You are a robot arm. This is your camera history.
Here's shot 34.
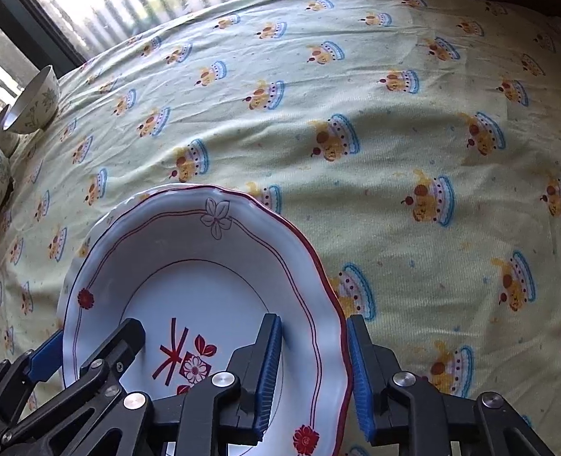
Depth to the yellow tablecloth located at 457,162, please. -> 180 mm
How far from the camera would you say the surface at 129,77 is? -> 317 mm
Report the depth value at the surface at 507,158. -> 170 mm
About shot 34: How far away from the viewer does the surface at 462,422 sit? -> 53 mm
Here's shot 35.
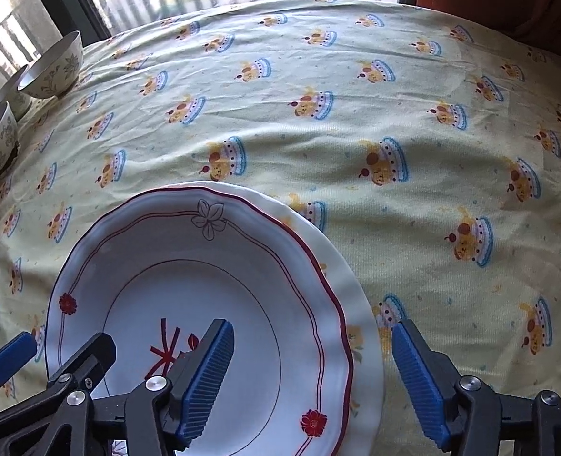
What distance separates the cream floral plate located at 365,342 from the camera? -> 118 mm
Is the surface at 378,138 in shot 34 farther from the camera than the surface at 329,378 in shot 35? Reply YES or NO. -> YES
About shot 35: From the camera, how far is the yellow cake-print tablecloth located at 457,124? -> 201 mm
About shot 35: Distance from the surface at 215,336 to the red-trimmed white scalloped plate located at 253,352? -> 44 mm
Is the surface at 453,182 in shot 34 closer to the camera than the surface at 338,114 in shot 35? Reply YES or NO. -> YES
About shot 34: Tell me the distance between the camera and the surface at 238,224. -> 124 mm
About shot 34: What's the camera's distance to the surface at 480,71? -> 204 mm
